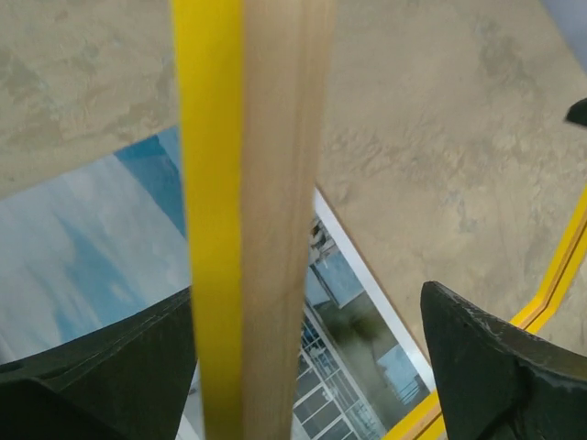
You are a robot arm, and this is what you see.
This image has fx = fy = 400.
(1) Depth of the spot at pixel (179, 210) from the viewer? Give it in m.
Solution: 0.369
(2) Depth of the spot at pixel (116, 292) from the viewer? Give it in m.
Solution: 0.342
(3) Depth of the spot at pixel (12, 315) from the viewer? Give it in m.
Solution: 0.322
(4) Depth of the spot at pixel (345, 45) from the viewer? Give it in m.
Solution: 0.457
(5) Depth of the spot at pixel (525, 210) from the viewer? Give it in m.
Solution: 0.477
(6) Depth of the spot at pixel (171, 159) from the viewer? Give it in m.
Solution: 0.376
